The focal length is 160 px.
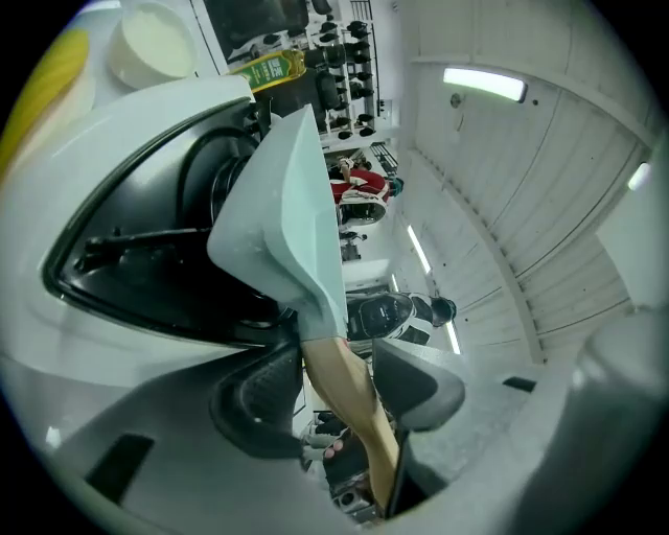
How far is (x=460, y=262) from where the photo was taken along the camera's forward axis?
93.59 inches

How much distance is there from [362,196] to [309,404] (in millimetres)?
1435

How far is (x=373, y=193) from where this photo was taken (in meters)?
1.36

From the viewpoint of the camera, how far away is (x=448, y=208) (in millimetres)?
2401

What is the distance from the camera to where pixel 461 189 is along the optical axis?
1969 millimetres

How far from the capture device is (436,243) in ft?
10.10

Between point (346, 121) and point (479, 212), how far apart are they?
2.47 m

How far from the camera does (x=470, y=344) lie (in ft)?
7.06

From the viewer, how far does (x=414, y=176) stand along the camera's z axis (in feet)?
10.76

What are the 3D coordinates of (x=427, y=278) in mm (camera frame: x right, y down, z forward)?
(2197, 360, 3561)

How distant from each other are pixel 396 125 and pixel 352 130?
1.13 metres

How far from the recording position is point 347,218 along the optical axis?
1521mm

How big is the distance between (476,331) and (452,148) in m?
3.03

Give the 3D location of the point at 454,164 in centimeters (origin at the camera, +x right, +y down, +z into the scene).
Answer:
(187.6, -159.7, 194.5)

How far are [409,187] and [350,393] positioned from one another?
4.61 metres

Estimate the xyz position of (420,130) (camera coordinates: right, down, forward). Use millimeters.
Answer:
(1701, -2732, 2422)

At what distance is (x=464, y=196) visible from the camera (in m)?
1.95

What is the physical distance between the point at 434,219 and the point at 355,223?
2.40 m
